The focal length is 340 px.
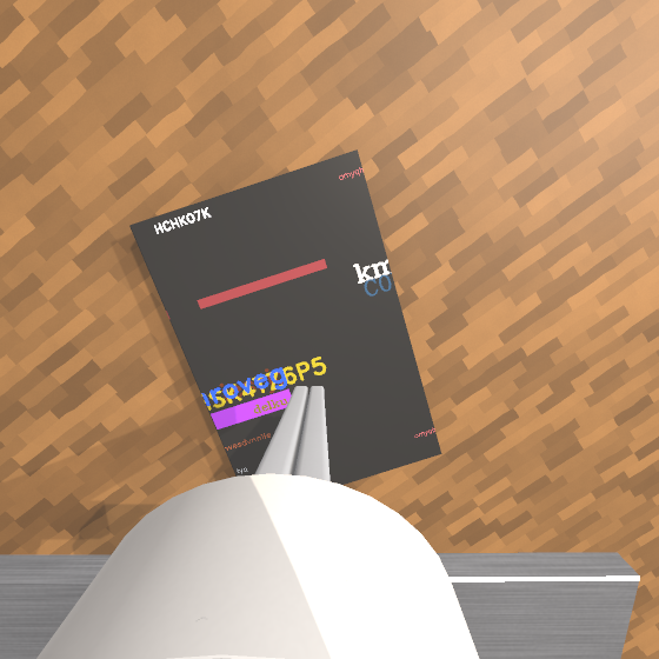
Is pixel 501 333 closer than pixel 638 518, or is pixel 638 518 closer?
pixel 501 333

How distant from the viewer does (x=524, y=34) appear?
187mm

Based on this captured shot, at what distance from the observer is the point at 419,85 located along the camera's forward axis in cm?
19.0

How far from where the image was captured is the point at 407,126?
194mm

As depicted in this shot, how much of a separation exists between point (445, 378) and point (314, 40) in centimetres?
21.1

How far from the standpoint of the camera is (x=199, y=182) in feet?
0.639

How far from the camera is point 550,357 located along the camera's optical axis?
225 millimetres

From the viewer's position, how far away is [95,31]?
0.178 metres

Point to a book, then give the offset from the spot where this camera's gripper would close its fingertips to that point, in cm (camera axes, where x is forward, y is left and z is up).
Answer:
(293,317), offset (3.3, 1.1, 4.1)

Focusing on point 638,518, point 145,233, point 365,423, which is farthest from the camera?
point 638,518

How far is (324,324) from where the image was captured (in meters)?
0.198

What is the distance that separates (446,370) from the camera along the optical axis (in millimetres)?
224

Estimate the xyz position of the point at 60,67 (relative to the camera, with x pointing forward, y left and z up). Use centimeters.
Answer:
(18.1, 14.3, 13.9)

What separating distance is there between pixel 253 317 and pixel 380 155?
0.118m

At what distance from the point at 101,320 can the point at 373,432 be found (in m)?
0.181

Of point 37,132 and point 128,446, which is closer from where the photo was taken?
point 37,132

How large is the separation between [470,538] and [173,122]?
1.098ft

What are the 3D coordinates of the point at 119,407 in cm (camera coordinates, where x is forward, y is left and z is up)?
(21.9, 13.5, -5.0)
